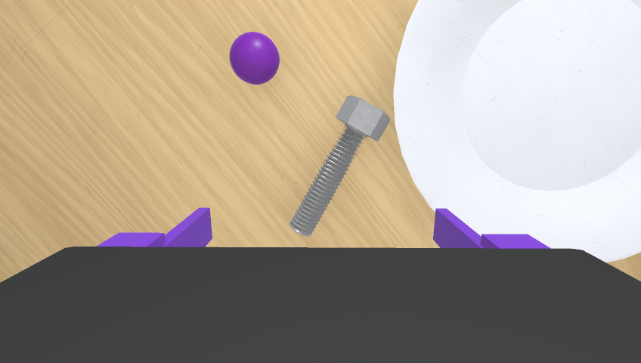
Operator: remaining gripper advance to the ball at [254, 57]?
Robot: Roughly 8.6 cm.
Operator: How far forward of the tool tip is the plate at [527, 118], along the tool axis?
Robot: Roughly 10.7 cm.
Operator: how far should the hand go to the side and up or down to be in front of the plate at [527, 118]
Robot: 15.3 cm right; 4.3 cm up.
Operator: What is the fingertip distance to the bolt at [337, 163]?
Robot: Roughly 9.2 cm.
